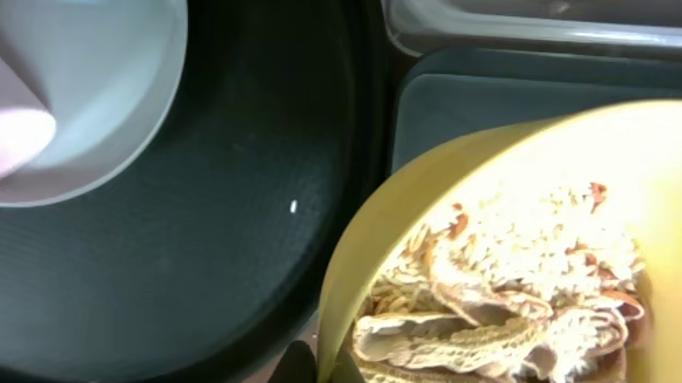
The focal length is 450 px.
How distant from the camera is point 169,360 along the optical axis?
0.255m

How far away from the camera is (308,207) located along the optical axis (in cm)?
24.2

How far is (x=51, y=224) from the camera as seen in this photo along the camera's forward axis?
23.7 centimetres

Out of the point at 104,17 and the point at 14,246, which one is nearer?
the point at 104,17

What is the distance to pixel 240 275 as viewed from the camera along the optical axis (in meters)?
0.248

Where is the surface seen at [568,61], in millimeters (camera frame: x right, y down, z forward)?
(112, -64, 227)

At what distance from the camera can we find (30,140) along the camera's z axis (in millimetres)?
206

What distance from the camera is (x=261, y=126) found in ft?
0.761

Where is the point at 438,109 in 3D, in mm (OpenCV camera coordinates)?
(50, -43, 236)

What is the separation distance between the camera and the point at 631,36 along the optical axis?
0.220 metres

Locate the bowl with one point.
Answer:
(663,148)

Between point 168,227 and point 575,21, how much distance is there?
235 mm

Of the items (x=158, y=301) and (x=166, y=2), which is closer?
(x=166, y=2)

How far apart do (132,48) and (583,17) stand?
22.5cm

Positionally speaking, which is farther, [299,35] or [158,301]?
[158,301]

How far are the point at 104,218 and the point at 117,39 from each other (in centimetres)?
9.5

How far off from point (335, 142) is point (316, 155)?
0.041 feet

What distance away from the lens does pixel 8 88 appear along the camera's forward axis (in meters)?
0.181
